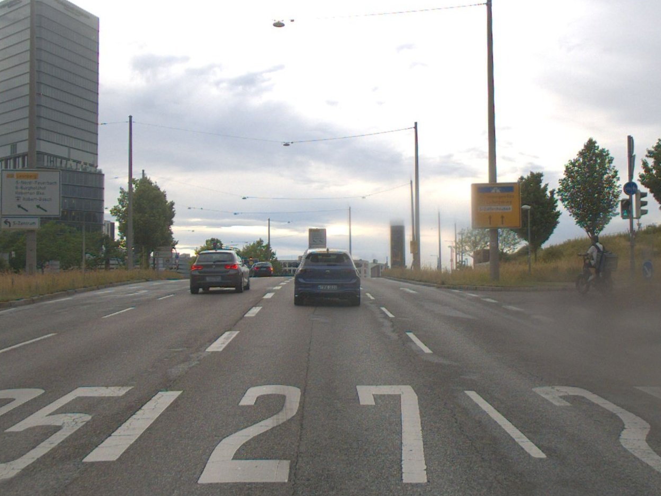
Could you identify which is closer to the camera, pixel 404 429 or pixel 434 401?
pixel 404 429

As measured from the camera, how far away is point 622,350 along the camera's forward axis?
12.9 metres

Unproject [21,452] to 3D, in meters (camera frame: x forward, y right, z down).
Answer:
(6.70, -2.39, 1.50)

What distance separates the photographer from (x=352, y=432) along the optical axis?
23.3ft

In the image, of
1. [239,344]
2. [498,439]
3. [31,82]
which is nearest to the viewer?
[498,439]

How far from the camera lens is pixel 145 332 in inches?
623

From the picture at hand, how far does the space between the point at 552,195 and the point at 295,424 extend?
188 ft

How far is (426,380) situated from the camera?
32.4 ft

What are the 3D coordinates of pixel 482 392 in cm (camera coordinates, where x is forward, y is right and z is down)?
(913, 162, 146)

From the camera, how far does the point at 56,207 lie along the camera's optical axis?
34.9 metres

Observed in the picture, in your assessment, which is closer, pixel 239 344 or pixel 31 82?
pixel 239 344

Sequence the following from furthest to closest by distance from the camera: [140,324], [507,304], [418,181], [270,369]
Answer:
[418,181] > [507,304] > [140,324] > [270,369]

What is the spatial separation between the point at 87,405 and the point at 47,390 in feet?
4.26

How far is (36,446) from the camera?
6.83 meters

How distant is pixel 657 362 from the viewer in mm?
11670

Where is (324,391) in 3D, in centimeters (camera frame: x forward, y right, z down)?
(904, -6, 144)

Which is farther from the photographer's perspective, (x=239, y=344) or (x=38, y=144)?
(x=38, y=144)

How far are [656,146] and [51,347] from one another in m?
30.1

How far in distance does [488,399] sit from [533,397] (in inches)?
19.9

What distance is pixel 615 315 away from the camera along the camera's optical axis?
18520mm

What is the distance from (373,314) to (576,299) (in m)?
6.62

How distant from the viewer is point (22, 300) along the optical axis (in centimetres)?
2476

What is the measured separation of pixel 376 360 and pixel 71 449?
5.83 meters
